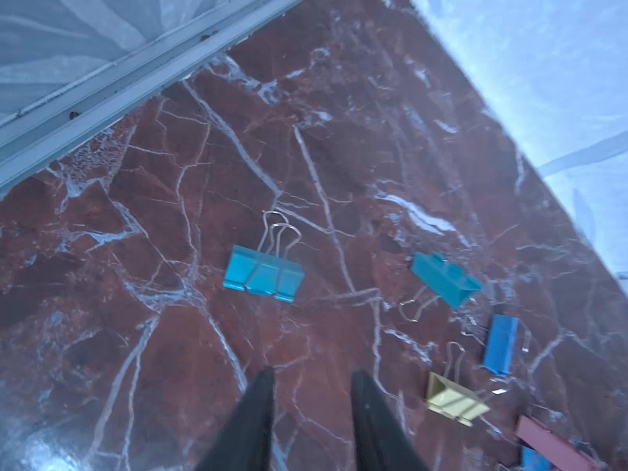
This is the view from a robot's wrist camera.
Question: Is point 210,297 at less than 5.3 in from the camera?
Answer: No.

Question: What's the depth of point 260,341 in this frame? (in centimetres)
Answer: 19 cm.

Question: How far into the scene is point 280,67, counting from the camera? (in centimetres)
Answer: 23 cm.

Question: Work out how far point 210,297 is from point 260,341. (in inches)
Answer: 2 in.

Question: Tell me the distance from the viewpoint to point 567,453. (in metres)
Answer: 0.23 m.

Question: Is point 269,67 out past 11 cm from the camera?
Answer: Yes.

